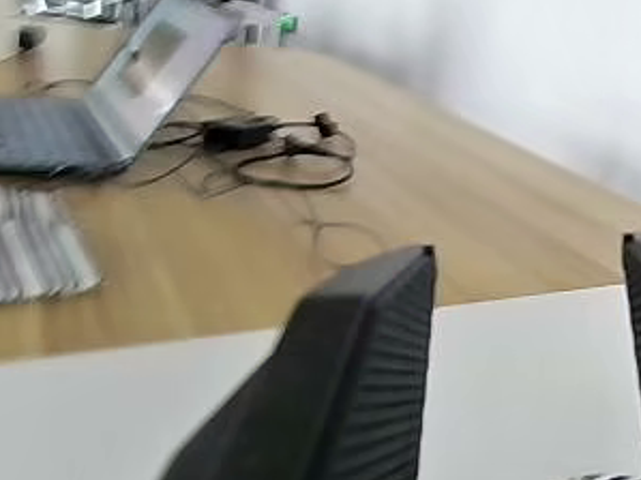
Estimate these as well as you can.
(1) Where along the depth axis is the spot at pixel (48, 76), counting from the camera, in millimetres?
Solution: 1284 millimetres.
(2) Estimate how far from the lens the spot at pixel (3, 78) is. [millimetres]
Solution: 1228 millimetres.
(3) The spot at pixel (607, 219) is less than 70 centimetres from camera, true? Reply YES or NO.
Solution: NO.
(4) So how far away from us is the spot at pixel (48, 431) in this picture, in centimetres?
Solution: 41.5 centimetres.
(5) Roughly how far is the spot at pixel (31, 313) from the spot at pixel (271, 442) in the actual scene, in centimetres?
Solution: 51.5 centimetres.
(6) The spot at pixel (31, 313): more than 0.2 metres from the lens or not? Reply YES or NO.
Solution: YES.
